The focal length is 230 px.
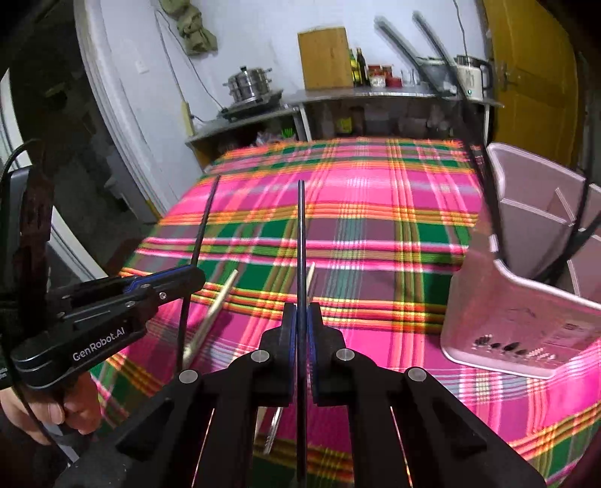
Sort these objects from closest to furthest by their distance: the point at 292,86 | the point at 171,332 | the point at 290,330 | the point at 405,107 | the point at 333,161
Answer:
the point at 290,330 < the point at 171,332 < the point at 333,161 < the point at 405,107 < the point at 292,86

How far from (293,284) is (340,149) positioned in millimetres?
337

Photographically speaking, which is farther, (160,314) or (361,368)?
(160,314)

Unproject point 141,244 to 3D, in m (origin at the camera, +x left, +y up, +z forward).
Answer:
(0.310, 0.015, 0.383)

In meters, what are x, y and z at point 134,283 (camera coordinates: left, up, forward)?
(0.113, -0.022, 0.130)

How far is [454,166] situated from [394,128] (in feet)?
3.712

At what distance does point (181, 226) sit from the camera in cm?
38.2

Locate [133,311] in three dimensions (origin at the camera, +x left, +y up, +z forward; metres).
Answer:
(0.082, -0.030, 0.091)

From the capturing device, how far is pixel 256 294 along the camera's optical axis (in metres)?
0.242

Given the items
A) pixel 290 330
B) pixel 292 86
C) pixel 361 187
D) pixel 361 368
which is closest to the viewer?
pixel 361 368

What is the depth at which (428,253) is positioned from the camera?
0.222 metres

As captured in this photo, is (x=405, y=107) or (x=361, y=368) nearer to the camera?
(x=361, y=368)

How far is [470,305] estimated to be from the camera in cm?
11.5

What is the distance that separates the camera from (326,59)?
3.430 feet

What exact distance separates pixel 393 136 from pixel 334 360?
1.519 meters

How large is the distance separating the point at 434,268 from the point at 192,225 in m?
0.372

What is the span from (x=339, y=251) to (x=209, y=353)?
0.176 meters

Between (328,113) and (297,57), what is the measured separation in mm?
468

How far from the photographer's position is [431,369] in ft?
0.473

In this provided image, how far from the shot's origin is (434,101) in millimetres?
992

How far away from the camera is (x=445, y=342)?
0.152 meters

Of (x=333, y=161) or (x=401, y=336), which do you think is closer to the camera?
(x=401, y=336)

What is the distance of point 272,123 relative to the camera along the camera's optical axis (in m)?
1.132
